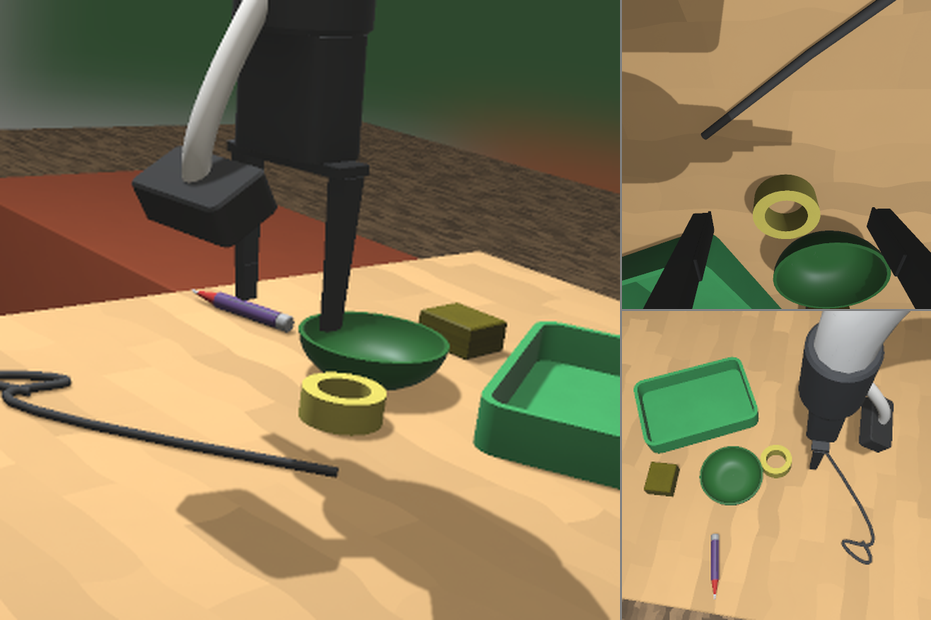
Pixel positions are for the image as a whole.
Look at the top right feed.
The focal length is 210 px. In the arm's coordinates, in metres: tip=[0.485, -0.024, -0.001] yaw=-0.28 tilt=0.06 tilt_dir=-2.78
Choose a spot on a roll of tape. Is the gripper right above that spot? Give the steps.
Roll of tape: pixel (788, 220)
Going straight down, the gripper lands at: (782, 136)
Error right in the picture ≈ 0.006 m
Error up in the picture ≈ -0.072 m
Picture right, in the arm's axes = (cos(yaw), sin(yaw)) = (cos(-0.28), sin(-0.28)) = (0.961, -0.276)
Picture up, in the arm's axes = (-sin(yaw), cos(yaw)) = (0.276, 0.961)
Move = error right · picture right + error up · picture up = 0.006 · (0.961, -0.276) + (-0.072) · (0.276, 0.961) = (-0.014, -0.071) m
Goal = tip + move = (0.485, -0.024) + (-0.014, -0.071) = (0.471, -0.095) m
Length of the move = √((-0.014)² + (-0.071)²) = 0.072 m
Lined up (within 0.02 m)? 0.072 ≥ 0.02, so no
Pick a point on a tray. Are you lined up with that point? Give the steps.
Tray: pixel (708, 292)
Going straight down, the gripper lands at: (782, 136)
Error right in the picture ≈ -0.080 m
Error up in the picture ≈ -0.199 m
Picture right, in the arm's axes = (cos(yaw), sin(yaw)) = (cos(-0.28), sin(-0.28)) = (0.961, -0.276)
Picture up, in the arm's axes = (-sin(yaw), cos(yaw)) = (0.276, 0.961)
Move = error right · picture right + error up · picture up = -0.080 · (0.961, -0.276) + (-0.199) · (0.276, 0.961) = (-0.132, -0.169) m
Goal = tip + move = (0.485, -0.024) + (-0.132, -0.169) = (0.353, -0.193) m
Length of the move = √((-0.132)² + (-0.169)²) = 0.214 m
Lined up (within 0.02 m)? 0.214 ≥ 0.02, so no
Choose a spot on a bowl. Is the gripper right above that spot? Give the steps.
Bowl: pixel (830, 270)
Going straight down, the gripper lands at: (782, 136)
Error right in the picture ≈ 0.052 m
Error up in the picture ≈ -0.145 m
Picture right, in the arm's axes = (cos(yaw), sin(yaw)) = (cos(-0.28), sin(-0.28)) = (0.961, -0.276)
Picture up, in the arm's axes = (-sin(yaw), cos(yaw)) = (0.276, 0.961)
Move = error right · picture right + error up · picture up = 0.052 · (0.961, -0.276) + (-0.145) · (0.276, 0.961) = (0.010, -0.154) m
Goal = tip + move = (0.485, -0.024) + (0.010, -0.154) = (0.495, -0.178) m
Length of the move = √(0.010² + (-0.154)²) = 0.154 m
Lined up (within 0.02 m)? 0.154 ≥ 0.02, so no
